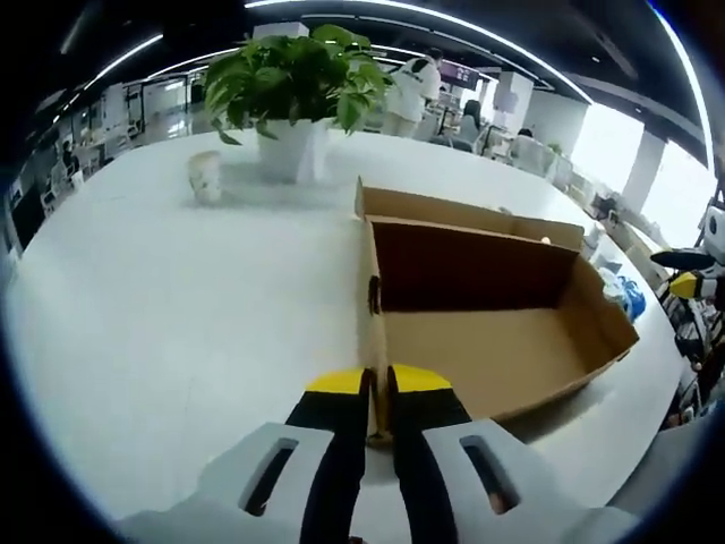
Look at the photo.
Range to point (499, 94)?
Options: 1.80 m | 1.26 m | 3.68 m | 2.58 m
2.58 m
Of point (310, 217) and point (440, 321), which sits deeper in the scene?
Options: point (310, 217) | point (440, 321)
point (310, 217)
Compare the depth of point (542, 372) and point (469, 220). Which is farther?
Options: point (542, 372) | point (469, 220)
point (469, 220)
Can you tell how far point (218, 201) is from the camera?
Options: 0.35 m | 0.52 m | 0.16 m | 0.24 m
0.35 m
Point (307, 254) — depth?
Options: 0.29 m | 0.14 m
0.29 m
Length of the straight line joining point (218, 201) and point (499, 94)?
Options: 3.94 m | 1.94 m
3.94 m
Measure point (469, 220) to point (307, 254), straight line.
Options: 0.35 m | 0.25 m | 0.18 m
0.25 m
